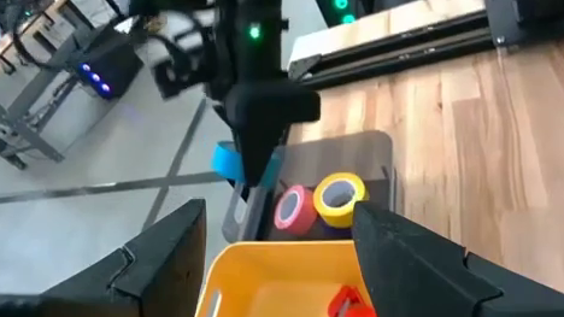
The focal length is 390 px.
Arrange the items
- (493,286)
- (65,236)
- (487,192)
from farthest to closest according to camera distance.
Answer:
(65,236) → (487,192) → (493,286)

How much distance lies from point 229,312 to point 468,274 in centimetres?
41.3

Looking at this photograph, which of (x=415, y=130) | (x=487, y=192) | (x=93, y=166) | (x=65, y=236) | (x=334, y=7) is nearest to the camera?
(x=487, y=192)

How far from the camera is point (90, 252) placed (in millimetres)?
2140

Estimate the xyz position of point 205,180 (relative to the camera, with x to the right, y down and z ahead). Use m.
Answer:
(-0.419, 0.117, 2.097)

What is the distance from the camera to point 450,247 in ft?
0.257

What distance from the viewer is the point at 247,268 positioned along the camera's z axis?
1.499ft

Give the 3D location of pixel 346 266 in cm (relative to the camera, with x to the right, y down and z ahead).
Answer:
(6.5, 11.1, 40.8)

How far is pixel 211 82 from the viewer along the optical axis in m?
0.324

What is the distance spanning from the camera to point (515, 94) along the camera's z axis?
506mm

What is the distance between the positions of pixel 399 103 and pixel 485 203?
0.204 metres

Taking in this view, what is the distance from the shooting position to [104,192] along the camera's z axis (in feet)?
8.170

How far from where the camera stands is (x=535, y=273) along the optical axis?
37.1cm

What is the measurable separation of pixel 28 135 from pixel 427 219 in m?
3.358

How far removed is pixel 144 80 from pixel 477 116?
10.957 feet

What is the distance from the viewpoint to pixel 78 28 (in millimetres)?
3445

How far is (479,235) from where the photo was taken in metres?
0.414

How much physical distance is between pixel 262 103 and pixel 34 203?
3.236 metres

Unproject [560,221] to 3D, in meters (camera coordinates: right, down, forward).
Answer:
(0.263, 0.059, 0.391)

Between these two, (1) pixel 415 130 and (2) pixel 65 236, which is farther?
(2) pixel 65 236

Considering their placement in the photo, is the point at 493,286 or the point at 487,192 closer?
the point at 493,286

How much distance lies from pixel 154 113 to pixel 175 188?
0.958 metres
